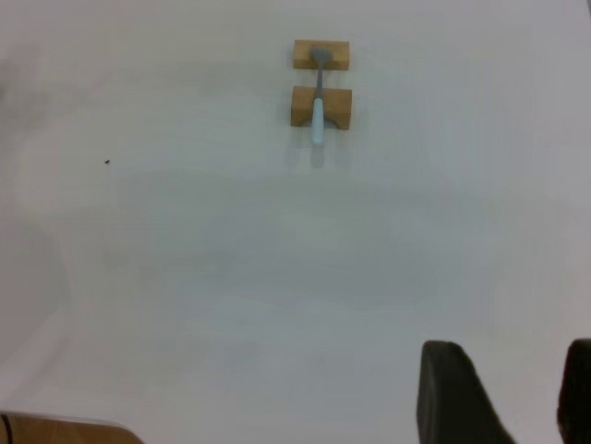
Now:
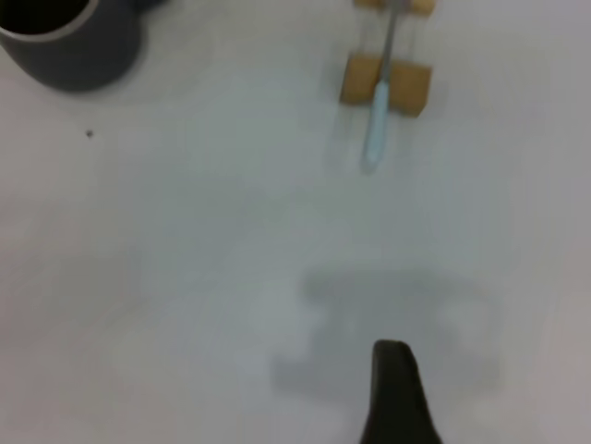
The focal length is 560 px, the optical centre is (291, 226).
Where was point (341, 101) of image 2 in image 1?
[291, 125]
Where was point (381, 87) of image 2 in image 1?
[318, 100]
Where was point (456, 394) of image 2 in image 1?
[413, 311]
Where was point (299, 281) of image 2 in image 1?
[273, 243]
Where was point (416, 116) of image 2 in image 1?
[347, 128]
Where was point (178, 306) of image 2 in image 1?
[176, 270]
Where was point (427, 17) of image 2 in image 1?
[346, 70]
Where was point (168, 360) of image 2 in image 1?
[170, 311]
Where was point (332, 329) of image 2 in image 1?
[304, 274]
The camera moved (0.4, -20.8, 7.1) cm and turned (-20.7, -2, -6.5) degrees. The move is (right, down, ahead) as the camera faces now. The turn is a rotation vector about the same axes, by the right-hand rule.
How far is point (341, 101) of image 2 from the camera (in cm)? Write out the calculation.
Same point in image 1: (291, 125)
Lens distortion: small
Without the rotation = (291, 125) rotated by (20.7, 2, 6.5) degrees = (338, -107)
Parallax in y = -107 − 101 = -208 px
Pixels from centre = -107 − 226 = -333 px
Depth = (focal length × move down − pixels from centre × move ahead) / parallax = (560 × (-20.8) − (-333) × 7.1) / (-208) = (-11648 − (-2364.3)) / (-208) = -9283.7 / (-208) = 44.6 cm
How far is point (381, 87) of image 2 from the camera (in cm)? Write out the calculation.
Same point in image 1: (318, 100)
Lens distortion: small
Without the rotation = (318, 100) rotated by (20.7, 2, 6.5) degrees = (373, -137)
Parallax in y = -137 − 87 = -224 px
Pixels from centre = -137 − 226 = -363 px
Depth = (focal length × move down − pixels from centre × move ahead) / parallax = (560 × (-20.8) − (-363) × 7.1) / (-224) = (-11648 − (-2577.3)) / (-224) = -9070.7 / (-224) = 40.5 cm
